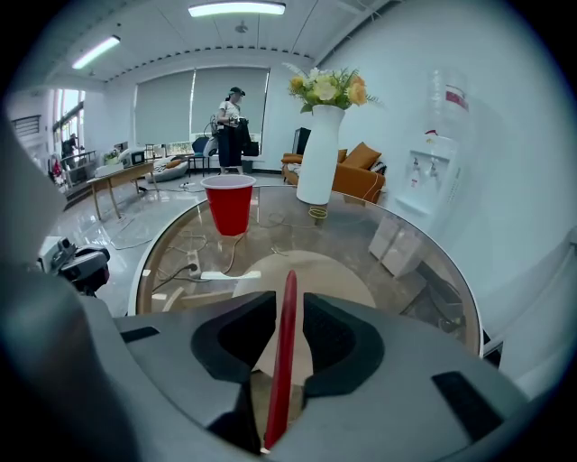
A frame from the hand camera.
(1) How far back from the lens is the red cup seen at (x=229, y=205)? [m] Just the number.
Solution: 0.163
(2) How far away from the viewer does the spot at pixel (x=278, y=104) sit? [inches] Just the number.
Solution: 96.5
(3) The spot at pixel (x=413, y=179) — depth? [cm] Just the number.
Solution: 59.6
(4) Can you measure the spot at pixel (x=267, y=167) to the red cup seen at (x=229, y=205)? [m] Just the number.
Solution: 3.356
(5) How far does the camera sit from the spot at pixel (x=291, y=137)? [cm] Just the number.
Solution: 286.3
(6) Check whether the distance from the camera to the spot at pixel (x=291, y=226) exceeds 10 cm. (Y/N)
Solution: Y
